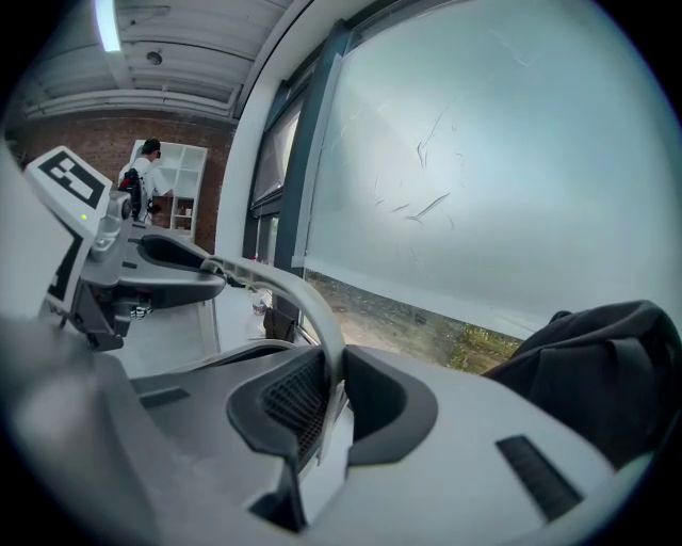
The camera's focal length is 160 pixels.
estimated depth of the spot at column 353, row 226 - 49.4 centimeters.
the spot at column 402, row 145 to the spot at column 344, row 270 dist - 40.4 centimeters.
depth reading for the spot at column 437, row 137 - 28.3 centimeters.
